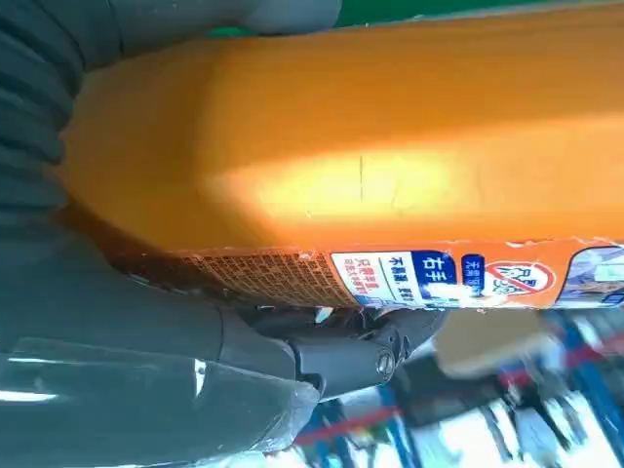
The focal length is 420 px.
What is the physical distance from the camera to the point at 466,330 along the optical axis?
802 mm

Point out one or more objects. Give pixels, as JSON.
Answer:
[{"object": "held bottle", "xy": [426, 166]}]

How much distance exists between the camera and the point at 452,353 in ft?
2.634

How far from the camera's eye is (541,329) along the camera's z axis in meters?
0.740

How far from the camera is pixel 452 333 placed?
812 millimetres
